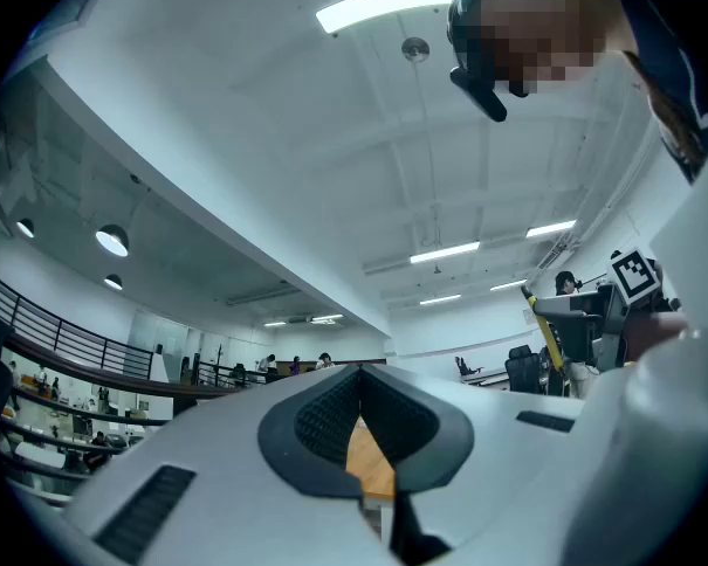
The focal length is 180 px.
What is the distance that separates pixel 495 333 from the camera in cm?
501.7

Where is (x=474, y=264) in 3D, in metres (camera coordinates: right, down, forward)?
(3.505, -0.528, 4.518)

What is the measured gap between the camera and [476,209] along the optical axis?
2.99m

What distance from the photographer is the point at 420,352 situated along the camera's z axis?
582.7 cm

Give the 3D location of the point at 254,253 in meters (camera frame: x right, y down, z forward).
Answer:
(-0.969, -0.289, 1.587)

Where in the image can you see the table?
(370, 458)

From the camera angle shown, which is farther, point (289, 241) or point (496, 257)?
point (496, 257)

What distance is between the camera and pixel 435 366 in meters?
5.52

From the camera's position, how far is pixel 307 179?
2.54m

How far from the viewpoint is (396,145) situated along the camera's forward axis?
2.11m

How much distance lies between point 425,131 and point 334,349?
741.3 cm

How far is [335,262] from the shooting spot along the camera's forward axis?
121.49 inches

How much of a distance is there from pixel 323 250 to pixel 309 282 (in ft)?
2.47

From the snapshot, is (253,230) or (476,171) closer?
(253,230)

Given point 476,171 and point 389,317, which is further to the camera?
point 389,317

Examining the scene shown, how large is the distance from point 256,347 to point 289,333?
1.67 m

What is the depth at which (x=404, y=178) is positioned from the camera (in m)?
2.54

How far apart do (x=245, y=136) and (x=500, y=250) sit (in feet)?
19.03
